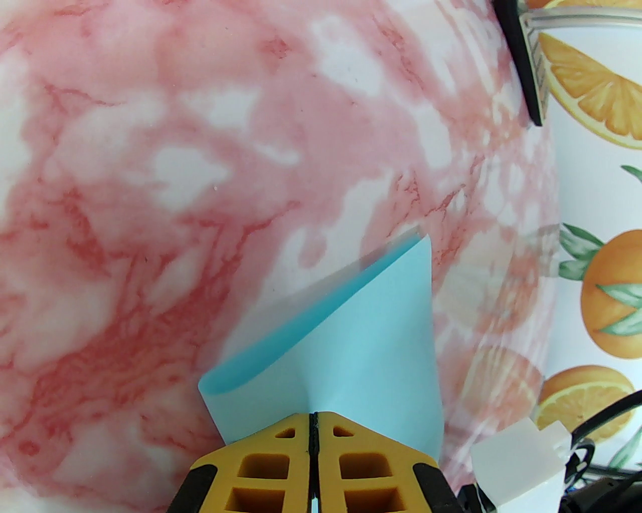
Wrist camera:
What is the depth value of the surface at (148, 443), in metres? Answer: 0.063m
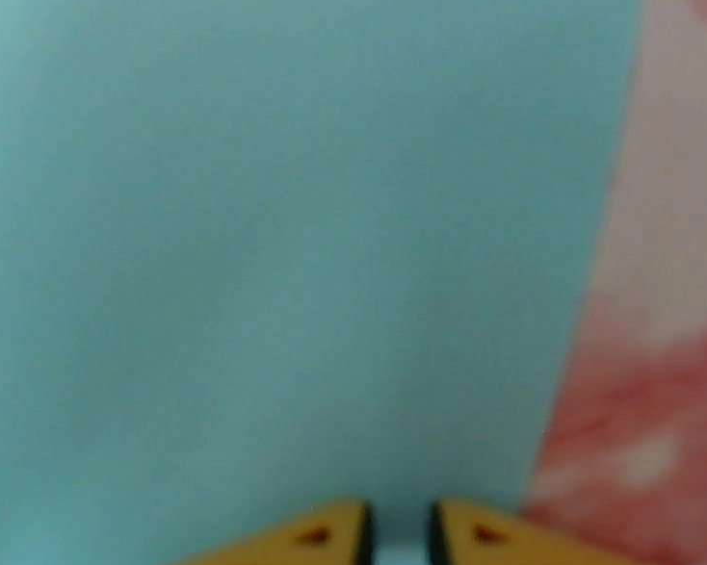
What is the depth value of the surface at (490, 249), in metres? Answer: 0.082m
